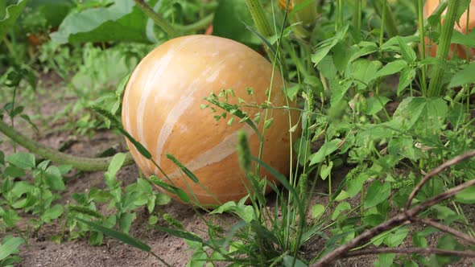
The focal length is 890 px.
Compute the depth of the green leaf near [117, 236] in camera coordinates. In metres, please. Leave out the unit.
1.21

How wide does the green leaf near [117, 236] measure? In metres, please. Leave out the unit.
0.01

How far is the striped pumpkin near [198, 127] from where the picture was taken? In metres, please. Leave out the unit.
1.52

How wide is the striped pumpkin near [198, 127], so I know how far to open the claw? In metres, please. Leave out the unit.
0.28

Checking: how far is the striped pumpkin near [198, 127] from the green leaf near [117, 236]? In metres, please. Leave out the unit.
0.36

